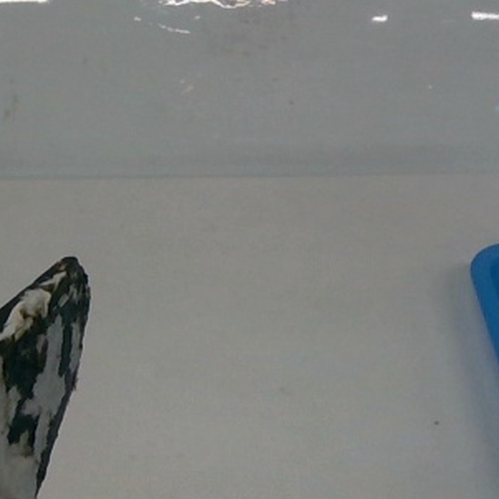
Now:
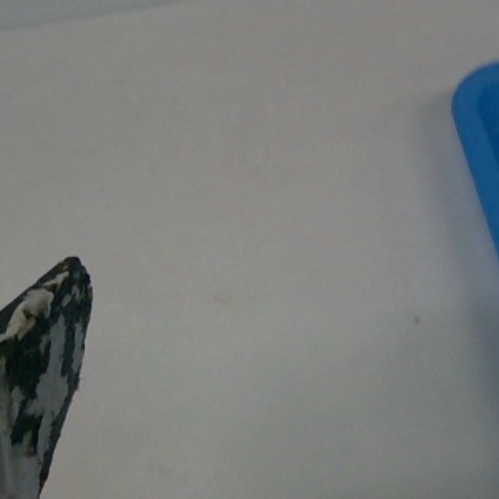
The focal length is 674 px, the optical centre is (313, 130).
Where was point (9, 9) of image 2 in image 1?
[123, 163]
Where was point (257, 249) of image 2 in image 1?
[314, 359]
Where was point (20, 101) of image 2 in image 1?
[130, 231]
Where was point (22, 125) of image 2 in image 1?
[130, 248]
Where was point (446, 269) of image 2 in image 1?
[461, 390]
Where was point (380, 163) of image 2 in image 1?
[412, 309]
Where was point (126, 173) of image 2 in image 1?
[212, 293]
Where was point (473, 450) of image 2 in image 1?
out of view
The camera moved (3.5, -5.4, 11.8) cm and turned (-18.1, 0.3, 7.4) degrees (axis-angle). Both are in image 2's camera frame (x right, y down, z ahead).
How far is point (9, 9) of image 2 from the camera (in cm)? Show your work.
Same point in image 1: (123, 163)
Lens distortion: small
Corrected for the turn = (123, 163) rotated by (18.1, -0.3, -7.4) degrees = (105, -28)
Parallax in x = 105 − 9 = 96 px
Pixels from centre = 105 − 313 = -208 px
Depth = (focal length × move right − pixels from centre × move ahead) / parallax = (674 × 3.5 − (-208) × 11.8) / 96 = (2359 − (-2454.4)) / 96 = 4813.4 / 96 = 50.1 cm
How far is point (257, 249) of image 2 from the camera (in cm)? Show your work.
Same point in image 1: (314, 359)
Lens distortion: small
Corrected for the turn = (314, 359) rotated by (18.1, -0.3, -7.4) degrees = (325, 137)
Parallax in y = 137 − 249 = -112 px
Pixels from centre = 137 − 130 = 7 px
Depth = (focal length × move down − pixels from centre × move ahead) / parallax = (674 × (-5.4) − 7 × 11.8) / (-112) = (-3639.6 − 82.6) / (-112) = -3722.2 / (-112) = 33.2 cm
